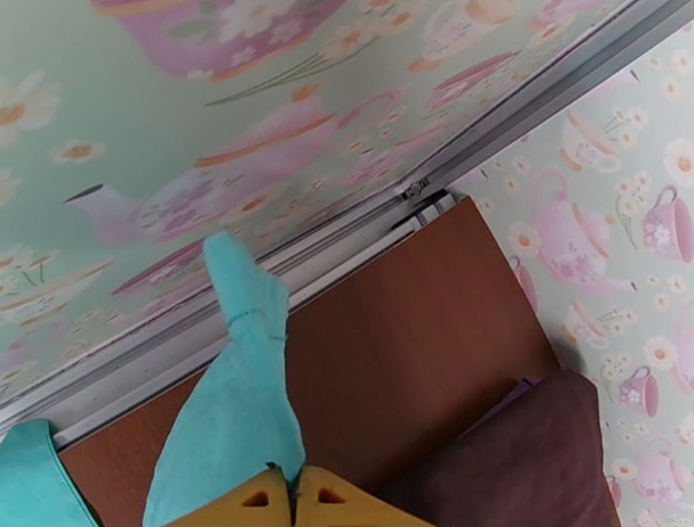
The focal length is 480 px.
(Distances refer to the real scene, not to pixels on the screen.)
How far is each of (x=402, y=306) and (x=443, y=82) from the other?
240 millimetres

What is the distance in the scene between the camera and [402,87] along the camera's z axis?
0.19 m

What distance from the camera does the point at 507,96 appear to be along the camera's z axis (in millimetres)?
366

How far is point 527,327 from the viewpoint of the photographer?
486mm

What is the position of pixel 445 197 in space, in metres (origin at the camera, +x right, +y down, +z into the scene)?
(0.105, -0.069, 0.503)

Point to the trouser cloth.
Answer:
(236,400)

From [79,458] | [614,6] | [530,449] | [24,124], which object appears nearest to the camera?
[24,124]

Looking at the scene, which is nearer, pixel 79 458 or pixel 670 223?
pixel 79 458

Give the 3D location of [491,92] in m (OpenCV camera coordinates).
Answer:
(0.106, -0.121, 0.319)

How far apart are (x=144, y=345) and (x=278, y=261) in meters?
0.14

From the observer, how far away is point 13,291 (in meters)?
0.13

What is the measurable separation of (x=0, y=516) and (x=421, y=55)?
38.2 cm

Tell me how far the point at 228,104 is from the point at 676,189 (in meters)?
0.36

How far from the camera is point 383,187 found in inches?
18.75

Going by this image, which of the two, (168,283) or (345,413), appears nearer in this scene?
(168,283)

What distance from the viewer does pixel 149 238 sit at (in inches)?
6.98

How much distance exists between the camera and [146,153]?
0.356 feet

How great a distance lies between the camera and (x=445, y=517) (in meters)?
0.34
